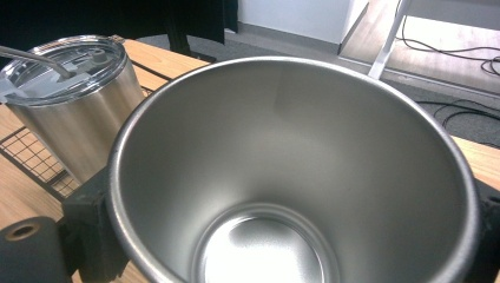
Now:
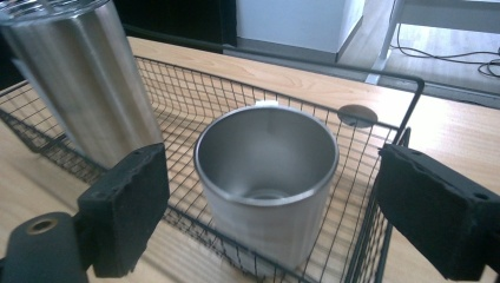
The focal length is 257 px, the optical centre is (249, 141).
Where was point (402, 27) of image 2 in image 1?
[408, 19]
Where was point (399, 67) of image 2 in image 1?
[402, 61]
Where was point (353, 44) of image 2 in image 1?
[356, 33]
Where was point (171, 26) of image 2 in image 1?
[170, 11]
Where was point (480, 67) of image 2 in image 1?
[483, 64]
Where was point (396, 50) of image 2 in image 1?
[401, 42]
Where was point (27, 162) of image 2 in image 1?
[36, 196]
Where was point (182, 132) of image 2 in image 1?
hidden
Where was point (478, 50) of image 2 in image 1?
[482, 45]
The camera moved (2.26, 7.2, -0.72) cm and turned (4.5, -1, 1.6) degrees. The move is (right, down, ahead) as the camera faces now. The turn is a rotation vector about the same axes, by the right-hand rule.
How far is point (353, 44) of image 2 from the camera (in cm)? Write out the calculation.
Match in image 1: (356, 33)
Lens distortion: small
Corrected for the turn = (356, 33) rotated by (-4.5, 1, -1.6) degrees = (355, 52)
Parallax in y = 52 − 44 = 8 px, too small to triangulate
Depth by eye ≈ 198.1 cm
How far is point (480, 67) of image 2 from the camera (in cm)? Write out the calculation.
Match in image 1: (483, 64)
Lens distortion: small
Corrected for the turn = (483, 64) rotated by (-4.5, 1, -1.6) degrees = (484, 78)
Parallax in y = 78 − 67 = 11 px
Pixels from centre = 78 − 141 = -63 px
Depth = (focal length × move down − pixels from centre × move ahead) / parallax = (257 × 7.2 − (-63) × (-0.72)) / 11 = (1850.4 − 45.36) / 11 = 1805.04 / 11 = 164.1 cm
